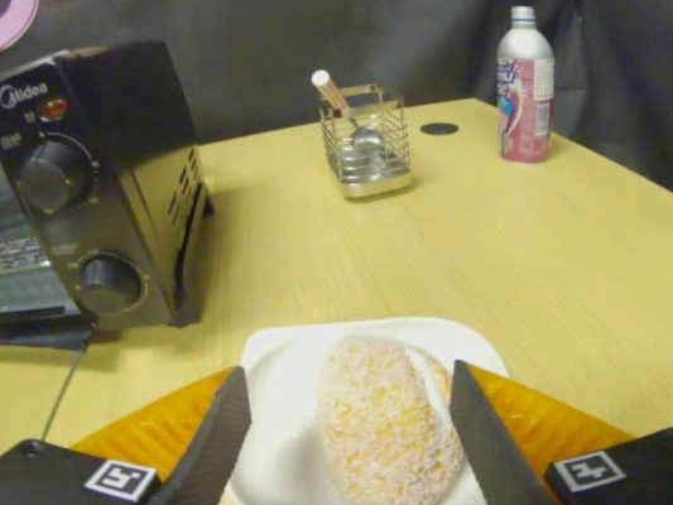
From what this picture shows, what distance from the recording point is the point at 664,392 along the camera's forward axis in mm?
156

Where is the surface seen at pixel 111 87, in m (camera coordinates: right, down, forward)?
(-0.126, -0.100, 0.187)

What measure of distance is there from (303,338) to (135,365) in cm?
11.2

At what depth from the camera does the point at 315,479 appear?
15.6 centimetres

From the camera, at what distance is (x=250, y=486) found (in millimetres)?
153

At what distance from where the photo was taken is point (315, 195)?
427 mm

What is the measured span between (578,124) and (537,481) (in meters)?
0.903

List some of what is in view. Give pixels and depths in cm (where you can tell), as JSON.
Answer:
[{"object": "thin cord", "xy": [63, 392]}, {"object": "orange mat", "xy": [148, 431], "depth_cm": 9.7}, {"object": "white plate", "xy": [283, 399], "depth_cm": 19.8}, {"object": "black toaster oven", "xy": [39, 197], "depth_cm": 15.8}, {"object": "wooden table", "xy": [546, 272], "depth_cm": 26.4}, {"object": "wire holder", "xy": [366, 144]}]

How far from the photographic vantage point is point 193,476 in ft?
0.270

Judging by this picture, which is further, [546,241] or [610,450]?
[546,241]

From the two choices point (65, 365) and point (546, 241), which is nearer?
point (65, 365)

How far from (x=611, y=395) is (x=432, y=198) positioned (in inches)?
10.47

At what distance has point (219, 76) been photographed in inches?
23.33

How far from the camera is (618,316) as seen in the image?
21.2 cm

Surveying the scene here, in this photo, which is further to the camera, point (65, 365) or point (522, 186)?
point (522, 186)

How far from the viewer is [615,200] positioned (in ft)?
1.100

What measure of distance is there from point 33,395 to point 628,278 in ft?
1.369

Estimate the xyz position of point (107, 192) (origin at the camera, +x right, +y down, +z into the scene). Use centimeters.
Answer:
(-11.3, -3.1, 18.0)
